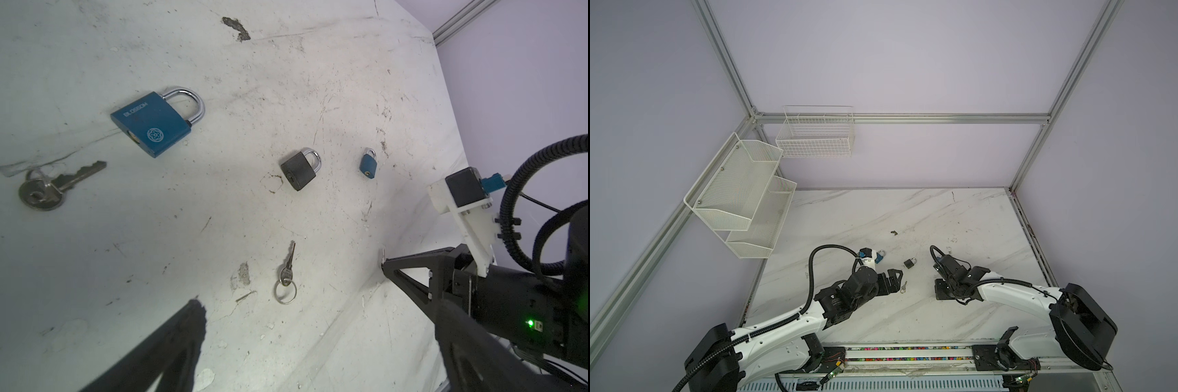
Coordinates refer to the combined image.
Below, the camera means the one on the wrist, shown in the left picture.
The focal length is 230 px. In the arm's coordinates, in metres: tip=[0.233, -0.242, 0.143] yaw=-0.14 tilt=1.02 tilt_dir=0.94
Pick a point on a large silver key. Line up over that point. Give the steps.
Large silver key: at (53, 189)
Where the gripper would land: (225, 301)
Gap right in the picture ≈ -0.114 m
Gap up in the picture ≈ 0.065 m
Picture right, in the arm's axes = (cos(yaw), sin(yaw)) = (cos(-0.14), sin(-0.14)) = (0.990, -0.140)
Picture up, in the arm's axes = (-sin(yaw), cos(yaw)) = (0.140, 0.990)
Move = gap right × picture right + gap up × picture up = -0.114 × (0.990, -0.140) + 0.065 × (0.140, 0.990) = (-0.104, 0.080) m
Goal = tip + move = (0.233, -0.242) + (-0.104, 0.080) = (0.129, -0.162) m
Distance to move = √((-0.104)² + 0.080²) = 0.131 m
Already lined up (within 0.02 m)? 0.131 ≥ 0.02, so no
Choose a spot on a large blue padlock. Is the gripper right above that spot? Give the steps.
Large blue padlock: at (153, 123)
Where the gripper would land: (225, 301)
Gap right in the picture ≈ -0.075 m
Gap up in the picture ≈ 0.118 m
Picture right, in the arm's axes = (cos(yaw), sin(yaw)) = (cos(-0.14), sin(-0.14)) = (0.990, -0.140)
Picture up, in the arm's axes = (-sin(yaw), cos(yaw)) = (0.140, 0.990)
Move = gap right × picture right + gap up × picture up = -0.075 × (0.990, -0.140) + 0.118 × (0.140, 0.990) = (-0.058, 0.127) m
Goal = tip + move = (0.233, -0.242) + (-0.058, 0.127) = (0.175, -0.115) m
Distance to move = √((-0.058)² + 0.127²) = 0.140 m
Lined up (within 0.02 m)? 0.140 ≥ 0.02, so no
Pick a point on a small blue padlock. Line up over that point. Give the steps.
Small blue padlock: at (367, 164)
Where the gripper would land: (225, 301)
Gap right in the picture ≈ 0.168 m
Gap up in the picture ≈ 0.157 m
Picture right, in the arm's axes = (cos(yaw), sin(yaw)) = (cos(-0.14), sin(-0.14)) = (0.990, -0.140)
Picture up, in the arm's axes = (-sin(yaw), cos(yaw)) = (0.140, 0.990)
Move = gap right × picture right + gap up × picture up = 0.168 × (0.990, -0.140) + 0.157 × (0.140, 0.990) = (0.188, 0.132) m
Goal = tip + move = (0.233, -0.242) + (0.188, 0.132) = (0.421, -0.110) m
Distance to move = √(0.188² + 0.132²) = 0.230 m
Already lined up (within 0.02 m)? 0.230 ≥ 0.02, so no
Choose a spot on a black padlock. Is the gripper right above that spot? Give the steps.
Black padlock: at (300, 169)
Where the gripper would land: (225, 301)
Gap right in the picture ≈ 0.056 m
Gap up in the picture ≈ 0.119 m
Picture right, in the arm's axes = (cos(yaw), sin(yaw)) = (cos(-0.14), sin(-0.14)) = (0.990, -0.140)
Picture up, in the arm's axes = (-sin(yaw), cos(yaw)) = (0.140, 0.990)
Move = gap right × picture right + gap up × picture up = 0.056 × (0.990, -0.140) + 0.119 × (0.140, 0.990) = (0.072, 0.110) m
Goal = tip + move = (0.233, -0.242) + (0.072, 0.110) = (0.305, -0.132) m
Distance to move = √(0.072² + 0.110²) = 0.131 m
Lined up (within 0.02 m)? 0.131 ≥ 0.02, so no
